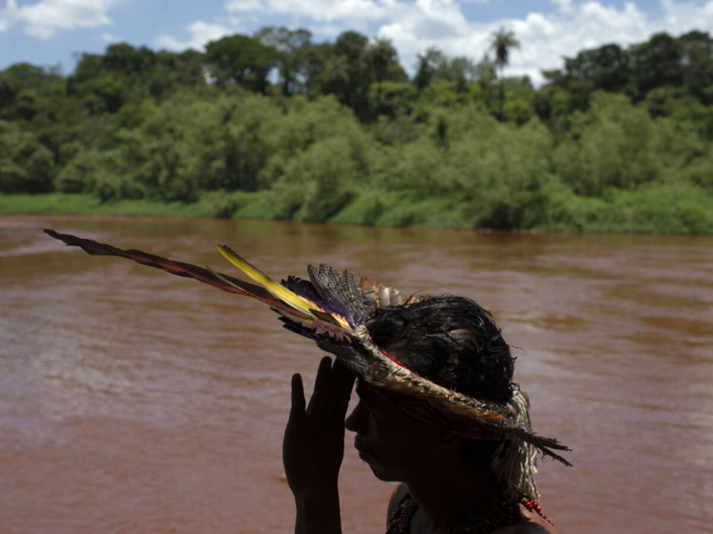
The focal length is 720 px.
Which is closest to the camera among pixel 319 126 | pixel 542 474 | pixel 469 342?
pixel 469 342

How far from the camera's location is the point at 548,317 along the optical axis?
30.0 ft

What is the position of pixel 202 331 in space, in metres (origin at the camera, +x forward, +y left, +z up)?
(8.00, 1.71, -0.72)

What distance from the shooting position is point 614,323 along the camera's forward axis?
882cm

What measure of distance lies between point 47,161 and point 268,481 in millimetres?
52687

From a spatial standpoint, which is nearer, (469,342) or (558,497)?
(469,342)

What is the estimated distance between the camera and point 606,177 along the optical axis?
110ft

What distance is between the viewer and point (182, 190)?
46500mm

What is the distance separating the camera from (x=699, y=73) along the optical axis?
49188mm

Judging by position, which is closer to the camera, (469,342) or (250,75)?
(469,342)

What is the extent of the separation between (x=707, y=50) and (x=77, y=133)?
4959cm

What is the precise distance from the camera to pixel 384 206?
36.4 m

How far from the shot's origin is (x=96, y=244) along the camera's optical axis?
1.07 m

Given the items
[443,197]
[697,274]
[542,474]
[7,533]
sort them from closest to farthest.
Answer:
[7,533] → [542,474] → [697,274] → [443,197]

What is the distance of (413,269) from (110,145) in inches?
1886

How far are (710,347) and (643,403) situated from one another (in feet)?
8.60

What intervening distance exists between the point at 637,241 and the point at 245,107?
93.8ft

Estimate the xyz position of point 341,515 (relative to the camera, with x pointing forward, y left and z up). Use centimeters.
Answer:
(370, 7, -128)

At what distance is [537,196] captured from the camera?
31.2m

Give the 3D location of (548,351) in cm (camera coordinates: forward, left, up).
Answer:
(717, -191, -85)

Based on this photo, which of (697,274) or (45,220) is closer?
(697,274)

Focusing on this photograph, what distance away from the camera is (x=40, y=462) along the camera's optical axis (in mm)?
4168

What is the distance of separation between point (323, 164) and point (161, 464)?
114 ft
